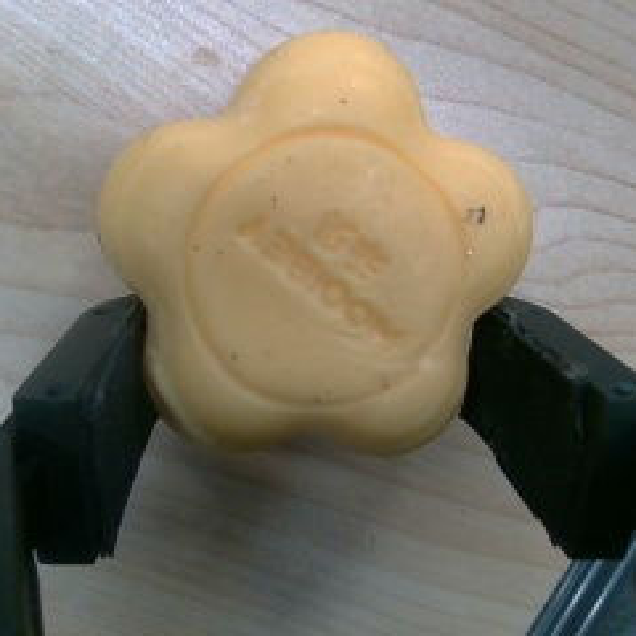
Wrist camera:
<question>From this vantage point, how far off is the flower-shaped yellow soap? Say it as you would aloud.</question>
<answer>seven centimetres</answer>
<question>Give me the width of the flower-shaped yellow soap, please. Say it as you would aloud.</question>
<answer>five centimetres</answer>
